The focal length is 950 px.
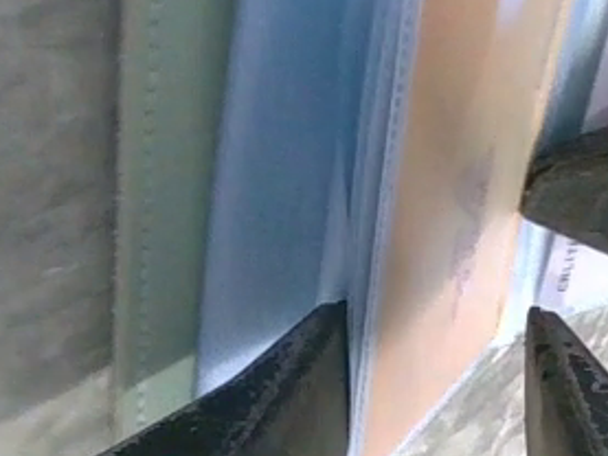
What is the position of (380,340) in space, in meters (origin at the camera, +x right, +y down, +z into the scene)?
(0.013, 0.019, 0.157)

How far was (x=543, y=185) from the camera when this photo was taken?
167 millimetres

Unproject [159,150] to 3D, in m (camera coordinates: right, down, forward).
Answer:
(-0.019, -0.011, 0.134)

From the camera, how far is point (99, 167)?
13.1 cm

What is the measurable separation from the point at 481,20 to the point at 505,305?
0.072 metres

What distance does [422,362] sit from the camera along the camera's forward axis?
0.568 ft

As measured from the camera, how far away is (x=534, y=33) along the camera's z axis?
0.497 feet

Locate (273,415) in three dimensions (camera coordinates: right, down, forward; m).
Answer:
(-0.003, 0.019, 0.099)

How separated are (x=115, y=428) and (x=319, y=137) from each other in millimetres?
56

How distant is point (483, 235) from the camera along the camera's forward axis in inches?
6.65

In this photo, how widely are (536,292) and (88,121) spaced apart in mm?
107

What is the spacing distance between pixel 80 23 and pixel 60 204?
0.025 meters

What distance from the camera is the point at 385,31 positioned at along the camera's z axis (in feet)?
0.420

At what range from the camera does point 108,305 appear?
143 mm

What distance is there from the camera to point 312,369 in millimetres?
114

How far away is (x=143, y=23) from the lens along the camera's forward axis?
0.124 metres
